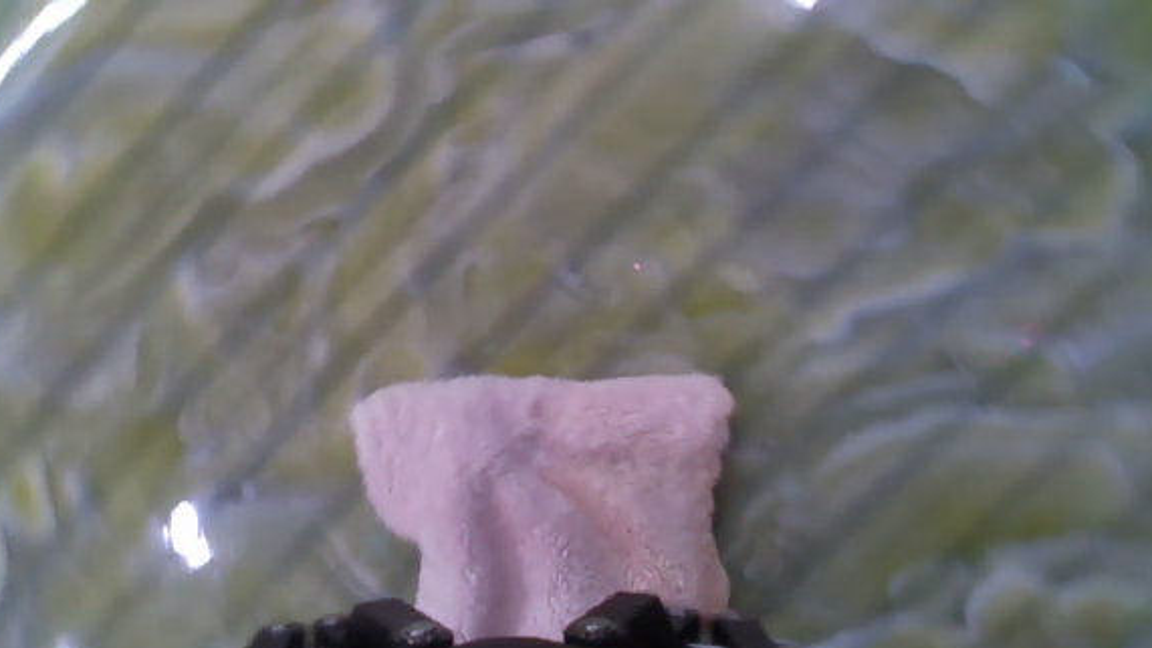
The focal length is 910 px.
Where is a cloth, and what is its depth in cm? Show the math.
Pixel: (541, 477)
Edges: (376, 508), (711, 508)
Size in pixels = 711 - 376 = 335 px
Real size ≈ 13.0 cm
Depth = focal length · real size / size in pixels = 910 · 13.0 / 335 = 35.3 cm
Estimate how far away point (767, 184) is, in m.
0.400
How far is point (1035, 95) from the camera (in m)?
0.396
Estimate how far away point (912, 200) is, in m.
0.400
